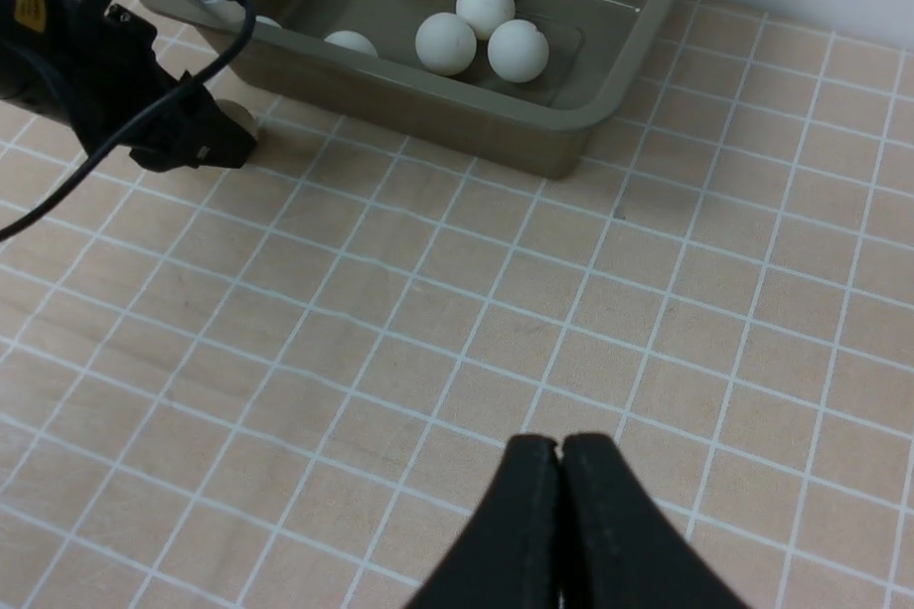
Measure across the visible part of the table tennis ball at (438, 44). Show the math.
Actual span ≈ 3.9 cm
Endpoints: (415, 44), (476, 44)
Span in pixels = 476 − 415 = 61 px
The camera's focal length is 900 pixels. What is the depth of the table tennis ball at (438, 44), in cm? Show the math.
Depth = focal length × actual span / span in pixels = 900 × 3.9 / 61 = 57.5 cm
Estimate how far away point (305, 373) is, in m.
0.495
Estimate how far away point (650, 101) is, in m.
0.596
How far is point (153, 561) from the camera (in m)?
0.443
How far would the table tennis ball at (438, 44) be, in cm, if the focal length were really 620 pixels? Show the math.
Depth = focal length × actual span / span in pixels = 620 × 3.9 / 61 = 39.6 cm
